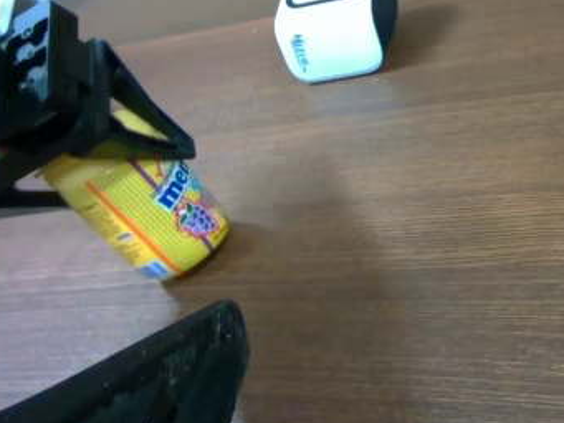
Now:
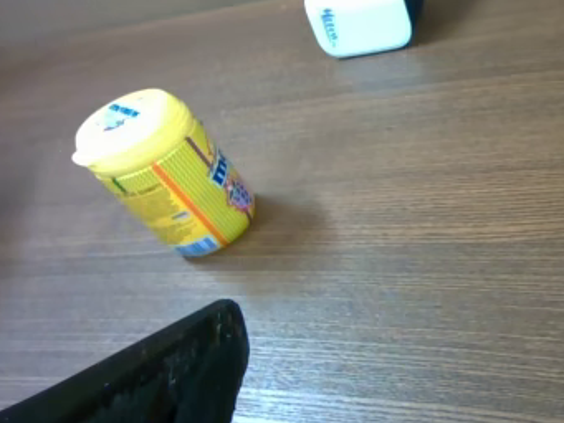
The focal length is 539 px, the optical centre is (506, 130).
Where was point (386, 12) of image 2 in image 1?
[356, 37]
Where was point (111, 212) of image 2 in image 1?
[73, 243]
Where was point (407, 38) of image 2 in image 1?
[378, 63]
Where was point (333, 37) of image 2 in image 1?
[303, 62]
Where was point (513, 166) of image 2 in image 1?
[483, 190]
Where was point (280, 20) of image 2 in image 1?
[250, 45]
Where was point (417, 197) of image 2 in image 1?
[388, 223]
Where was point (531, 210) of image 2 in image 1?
[501, 234]
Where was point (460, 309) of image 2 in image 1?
[430, 336]
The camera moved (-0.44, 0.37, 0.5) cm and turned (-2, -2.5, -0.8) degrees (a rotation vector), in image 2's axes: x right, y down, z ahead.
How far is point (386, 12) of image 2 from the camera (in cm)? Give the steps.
Match in image 1: (356, 37)
Lens distortion: small
With the camera's turn undone = (356, 37) rotated by (2, 2.5, 0.8) degrees = (382, 17)
Shift in y = 17 - 12 = 5 px, too small to triangulate
Depth ≈ 44.5 cm
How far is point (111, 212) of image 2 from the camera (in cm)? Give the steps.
Match in image 1: (73, 243)
Lens distortion: too large to triangulate
Depth ≈ 38.5 cm
